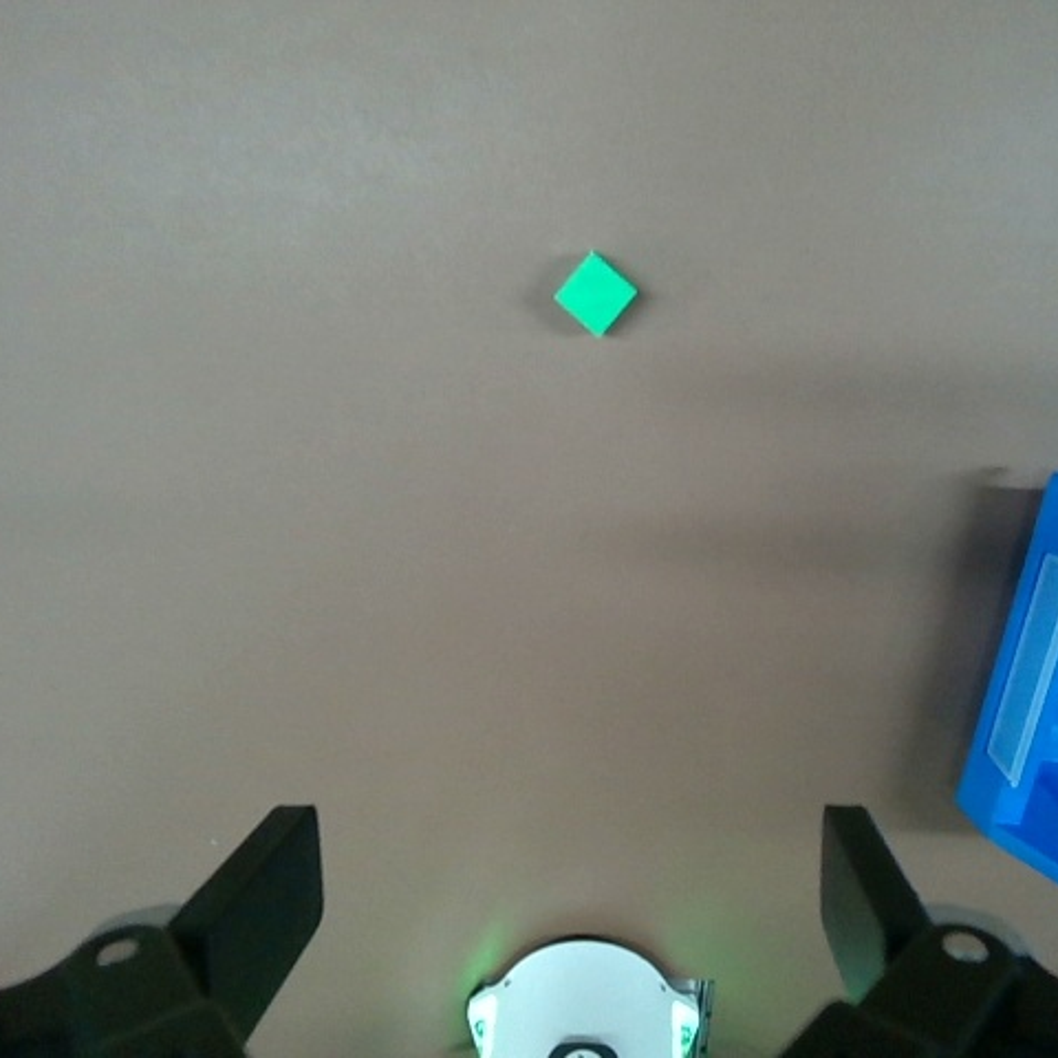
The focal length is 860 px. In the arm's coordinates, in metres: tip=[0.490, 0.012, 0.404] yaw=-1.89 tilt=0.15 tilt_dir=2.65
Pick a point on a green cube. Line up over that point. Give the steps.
Green cube: pixel (598, 292)
Where the gripper would land: (625, 492)
Error right in the picture ≈ -0.011 m
Error up in the picture ≈ 0.124 m
Picture right, in the arm's axes = (cos(yaw), sin(yaw)) = (cos(-1.89), sin(-1.89)) = (-0.314, -0.949)
Picture up, in the arm's axes = (-sin(yaw), cos(yaw)) = (0.949, -0.314)
Move = error right × picture right + error up × picture up = -0.011 × (-0.314, -0.949) + 0.124 × (0.949, -0.314) = (0.121, -0.028) m
New position = tip + move = (0.490, 0.012) + (0.121, -0.028) = (0.611, -0.016) m
Length of the move = √(0.121² + (-0.028)²) = 0.124 m
Already lined up (within 0.02 m)? 0.124 ≥ 0.02, so no
